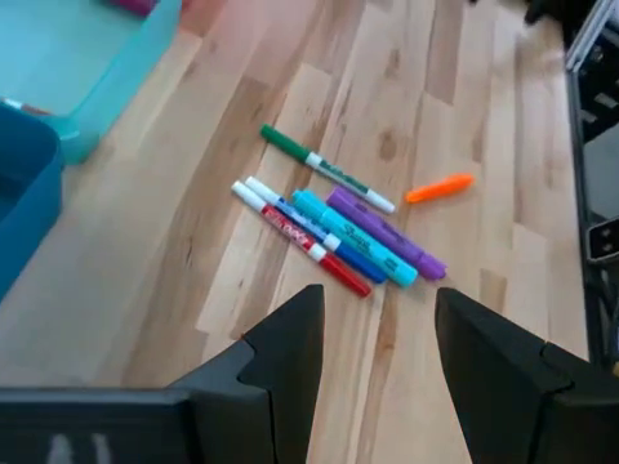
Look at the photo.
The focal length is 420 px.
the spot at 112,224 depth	30.1 centimetres
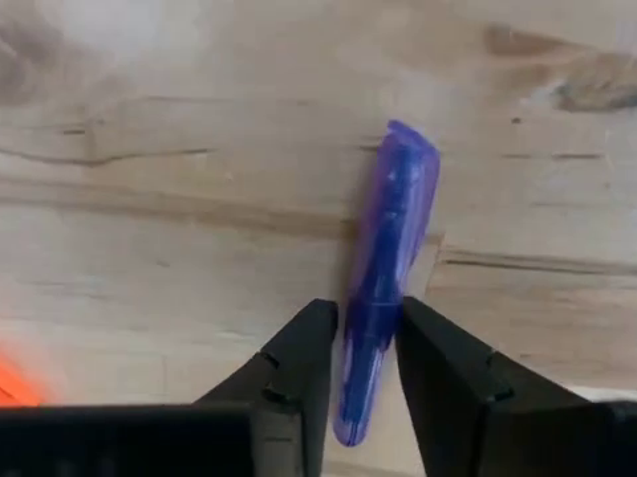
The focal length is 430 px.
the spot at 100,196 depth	8.3 centimetres
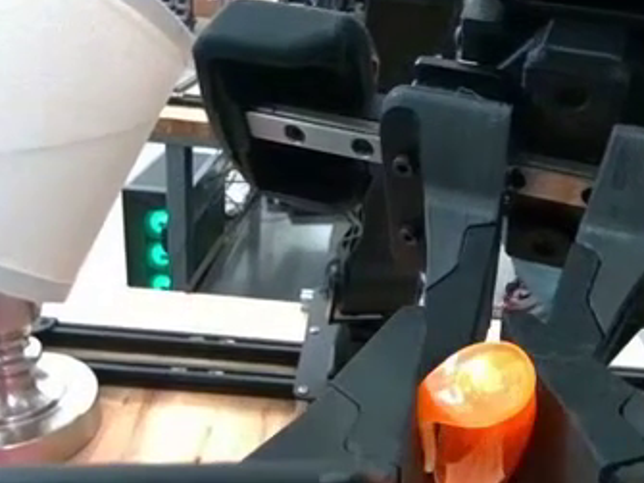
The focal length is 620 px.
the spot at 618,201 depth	11.8 centimetres
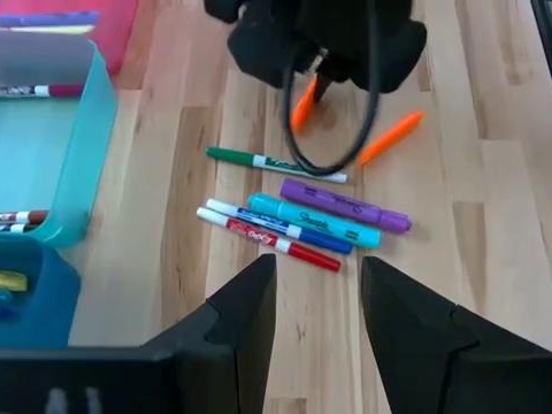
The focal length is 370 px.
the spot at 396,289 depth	8.1 centimetres
